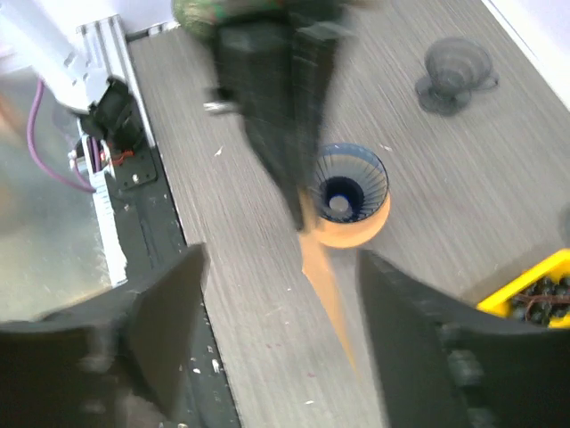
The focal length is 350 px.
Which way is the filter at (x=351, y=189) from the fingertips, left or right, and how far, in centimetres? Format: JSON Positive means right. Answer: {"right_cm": 8}
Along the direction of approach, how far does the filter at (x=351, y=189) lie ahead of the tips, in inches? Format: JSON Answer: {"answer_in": 9}
